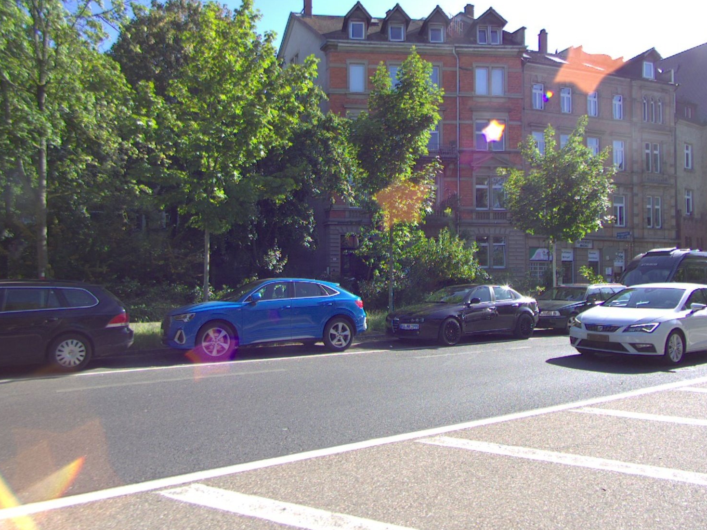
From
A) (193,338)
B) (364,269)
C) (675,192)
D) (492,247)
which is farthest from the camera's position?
(675,192)

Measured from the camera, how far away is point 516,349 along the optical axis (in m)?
9.54

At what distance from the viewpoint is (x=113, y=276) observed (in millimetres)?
15398

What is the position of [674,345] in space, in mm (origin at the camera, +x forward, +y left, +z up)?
(8951, -5842, -1410)

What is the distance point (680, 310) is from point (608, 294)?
1936 millimetres

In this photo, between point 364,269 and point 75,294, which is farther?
point 364,269

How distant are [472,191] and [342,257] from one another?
998cm

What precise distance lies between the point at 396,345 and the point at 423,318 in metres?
1.62

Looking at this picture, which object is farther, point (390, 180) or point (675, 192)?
point (675, 192)

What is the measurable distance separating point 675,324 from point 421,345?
4.63 m

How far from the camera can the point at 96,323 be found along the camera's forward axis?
7895mm

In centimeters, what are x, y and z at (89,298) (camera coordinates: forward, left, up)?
(795, 455, -55)

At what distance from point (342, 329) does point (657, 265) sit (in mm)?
16446

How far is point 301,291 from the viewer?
9969mm

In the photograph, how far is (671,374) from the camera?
7.03 m

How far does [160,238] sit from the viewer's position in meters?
17.9

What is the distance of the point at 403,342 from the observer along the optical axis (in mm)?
10165

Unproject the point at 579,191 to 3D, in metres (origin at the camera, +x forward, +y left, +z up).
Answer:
(18.70, -8.65, 2.72)

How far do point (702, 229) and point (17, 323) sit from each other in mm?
46204

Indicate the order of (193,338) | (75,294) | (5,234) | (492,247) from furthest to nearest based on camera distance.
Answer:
(492,247)
(5,234)
(193,338)
(75,294)

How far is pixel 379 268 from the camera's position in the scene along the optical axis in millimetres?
18533

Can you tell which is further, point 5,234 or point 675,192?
point 675,192

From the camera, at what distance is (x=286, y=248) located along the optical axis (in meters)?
36.9
